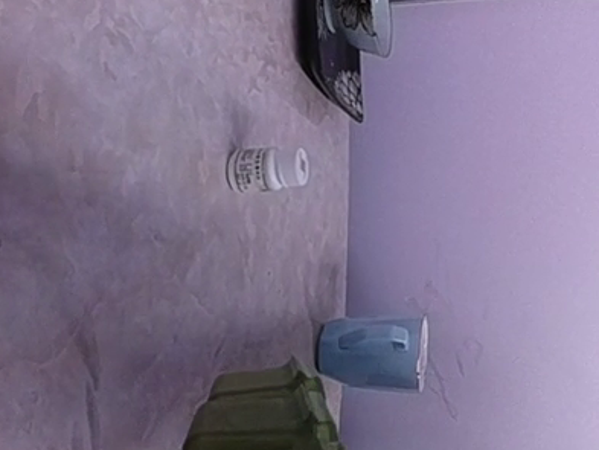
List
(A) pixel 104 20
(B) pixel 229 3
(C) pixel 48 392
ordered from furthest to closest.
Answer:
(B) pixel 229 3, (A) pixel 104 20, (C) pixel 48 392

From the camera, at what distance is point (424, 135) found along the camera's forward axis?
0.76 metres

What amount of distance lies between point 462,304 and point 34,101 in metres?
0.64

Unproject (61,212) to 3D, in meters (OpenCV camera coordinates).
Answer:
(-0.100, -0.005, 0.213)

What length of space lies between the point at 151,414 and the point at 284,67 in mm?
324

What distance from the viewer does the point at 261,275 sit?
1.391ft

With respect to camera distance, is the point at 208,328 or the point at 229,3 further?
the point at 229,3

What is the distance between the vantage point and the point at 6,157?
18.2 centimetres

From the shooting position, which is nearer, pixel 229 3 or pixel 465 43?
pixel 229 3

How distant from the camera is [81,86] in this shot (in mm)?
222

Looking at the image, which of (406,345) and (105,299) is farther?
(406,345)

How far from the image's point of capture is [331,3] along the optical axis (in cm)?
55.4

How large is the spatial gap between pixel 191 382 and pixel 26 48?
0.21m

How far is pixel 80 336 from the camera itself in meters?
0.22

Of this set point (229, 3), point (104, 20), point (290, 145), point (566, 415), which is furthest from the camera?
point (566, 415)

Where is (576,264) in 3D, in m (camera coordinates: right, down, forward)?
(0.380, 0.054, 0.670)

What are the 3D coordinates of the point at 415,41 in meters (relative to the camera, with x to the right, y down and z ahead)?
(0.179, -0.276, 0.777)

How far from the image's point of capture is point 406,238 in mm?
749

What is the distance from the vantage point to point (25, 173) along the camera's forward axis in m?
0.19

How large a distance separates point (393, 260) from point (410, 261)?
2.4cm

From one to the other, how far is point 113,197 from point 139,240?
30 mm

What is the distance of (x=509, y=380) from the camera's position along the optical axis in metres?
0.68

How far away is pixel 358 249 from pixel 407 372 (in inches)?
10.80
